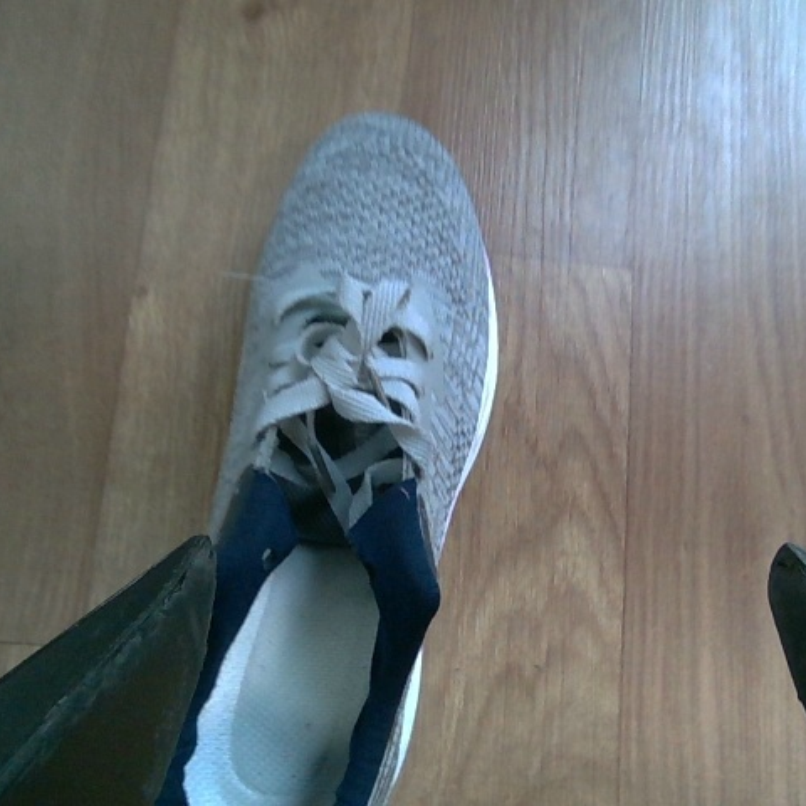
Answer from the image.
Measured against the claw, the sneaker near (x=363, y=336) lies left.
